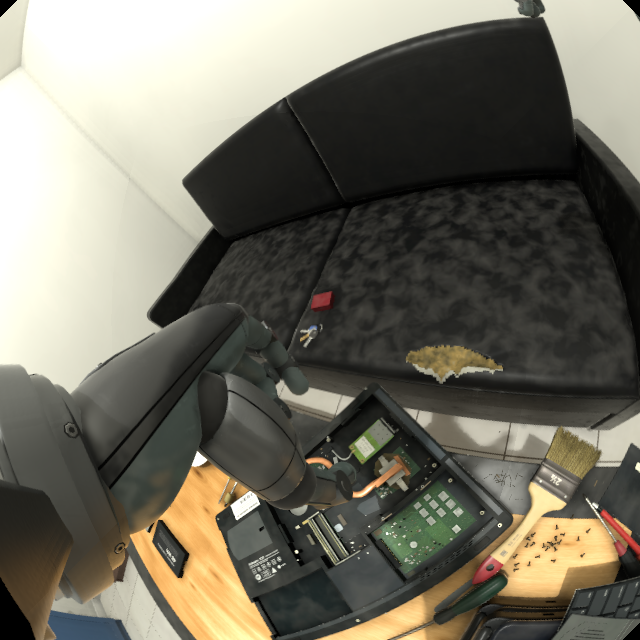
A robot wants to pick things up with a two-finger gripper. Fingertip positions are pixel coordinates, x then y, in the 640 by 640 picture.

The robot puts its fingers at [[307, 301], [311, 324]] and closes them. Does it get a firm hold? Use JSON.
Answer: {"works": false, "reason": "misses"}

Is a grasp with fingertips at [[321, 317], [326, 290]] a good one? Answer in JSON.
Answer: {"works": true}

